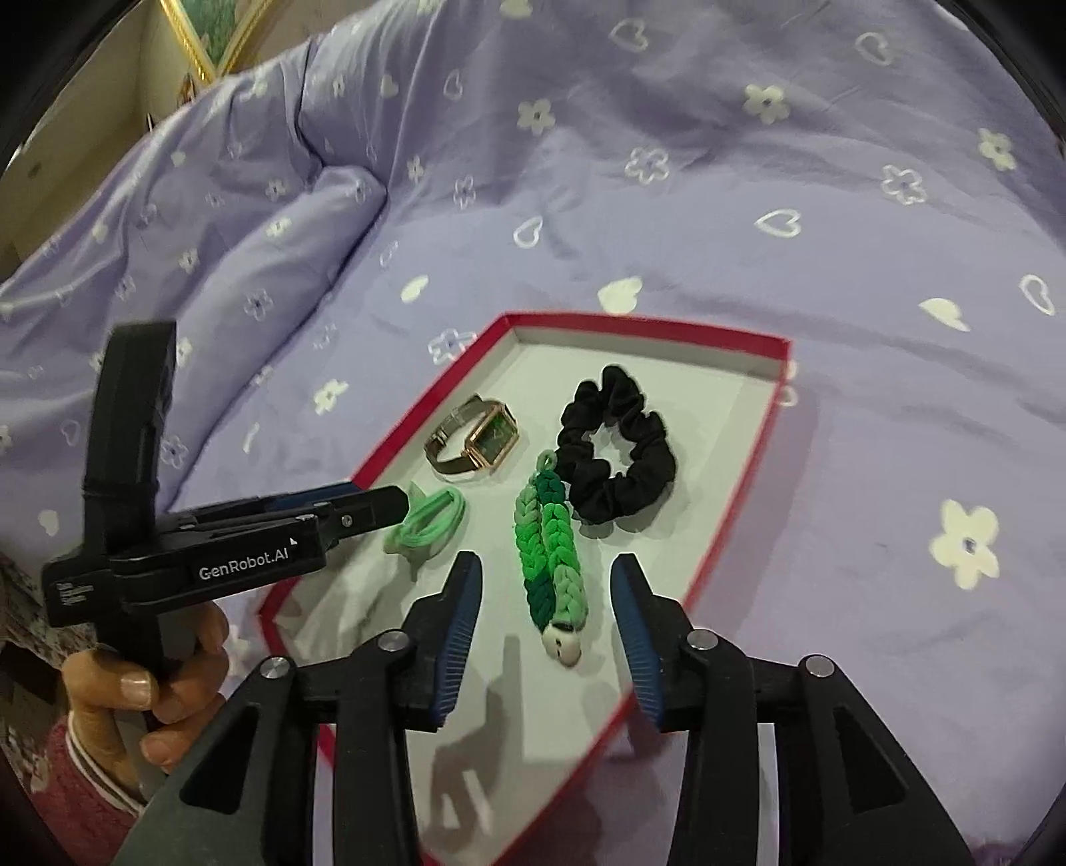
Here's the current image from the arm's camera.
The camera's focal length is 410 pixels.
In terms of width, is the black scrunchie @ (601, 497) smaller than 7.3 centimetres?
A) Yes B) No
A
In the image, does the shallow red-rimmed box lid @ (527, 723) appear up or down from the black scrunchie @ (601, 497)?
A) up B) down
B
